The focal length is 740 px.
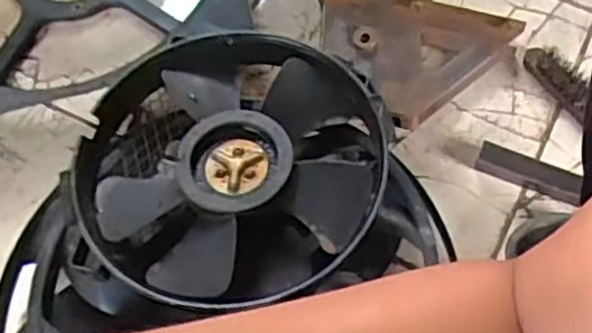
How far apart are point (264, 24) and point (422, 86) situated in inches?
9.40

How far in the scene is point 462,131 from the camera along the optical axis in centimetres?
84.5

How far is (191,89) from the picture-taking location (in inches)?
31.12

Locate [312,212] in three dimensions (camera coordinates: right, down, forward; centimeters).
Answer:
(1.7, 4.5, 72.6)

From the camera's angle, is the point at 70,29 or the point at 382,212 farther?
the point at 70,29

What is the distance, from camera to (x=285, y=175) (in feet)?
2.38

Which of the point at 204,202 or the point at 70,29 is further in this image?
the point at 70,29

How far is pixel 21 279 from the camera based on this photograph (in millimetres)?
814

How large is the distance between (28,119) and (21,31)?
11.2cm

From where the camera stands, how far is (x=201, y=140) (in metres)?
0.76

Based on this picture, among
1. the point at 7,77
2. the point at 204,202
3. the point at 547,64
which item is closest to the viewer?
the point at 204,202

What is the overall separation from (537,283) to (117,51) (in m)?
0.68

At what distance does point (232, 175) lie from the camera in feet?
2.45

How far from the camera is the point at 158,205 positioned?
734 mm

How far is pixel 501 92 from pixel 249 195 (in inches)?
13.14

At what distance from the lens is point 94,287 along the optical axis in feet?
2.45

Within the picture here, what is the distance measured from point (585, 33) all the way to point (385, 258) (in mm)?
368

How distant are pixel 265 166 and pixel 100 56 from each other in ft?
0.98

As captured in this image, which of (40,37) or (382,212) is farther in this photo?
(40,37)

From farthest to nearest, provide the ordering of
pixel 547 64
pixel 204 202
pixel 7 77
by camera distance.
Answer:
pixel 7 77 > pixel 547 64 > pixel 204 202

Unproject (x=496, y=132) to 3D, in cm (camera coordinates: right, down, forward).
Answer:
(23.5, -3.9, 84.0)

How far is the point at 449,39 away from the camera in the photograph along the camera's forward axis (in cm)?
83.6

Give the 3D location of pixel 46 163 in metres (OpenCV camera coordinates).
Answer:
(-0.275, -0.005, 0.884)
